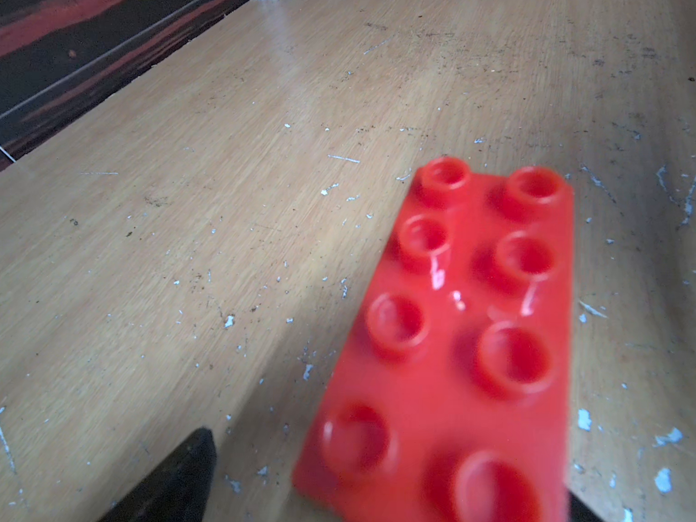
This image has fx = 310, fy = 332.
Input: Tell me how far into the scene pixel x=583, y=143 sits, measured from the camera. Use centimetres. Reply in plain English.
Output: Along the camera's viewing axis, pixel x=583, y=143 is 24.3 centimetres out.
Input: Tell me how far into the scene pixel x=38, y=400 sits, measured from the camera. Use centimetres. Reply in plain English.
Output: Along the camera's viewing axis, pixel x=38, y=400 is 17.0 centimetres out.
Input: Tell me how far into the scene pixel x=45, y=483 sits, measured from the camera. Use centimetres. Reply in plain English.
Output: Along the camera's viewing axis, pixel x=45, y=483 is 14.4 centimetres out.
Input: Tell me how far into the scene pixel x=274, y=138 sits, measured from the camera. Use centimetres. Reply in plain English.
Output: Along the camera's viewing axis, pixel x=274, y=138 is 29.7 centimetres out.
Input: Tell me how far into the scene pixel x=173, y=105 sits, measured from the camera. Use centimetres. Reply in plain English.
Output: Along the camera's viewing axis, pixel x=173, y=105 is 37.2 centimetres out.
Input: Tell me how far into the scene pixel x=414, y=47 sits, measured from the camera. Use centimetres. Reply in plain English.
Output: Along the camera's viewing axis, pixel x=414, y=47 is 37.7 centimetres out.
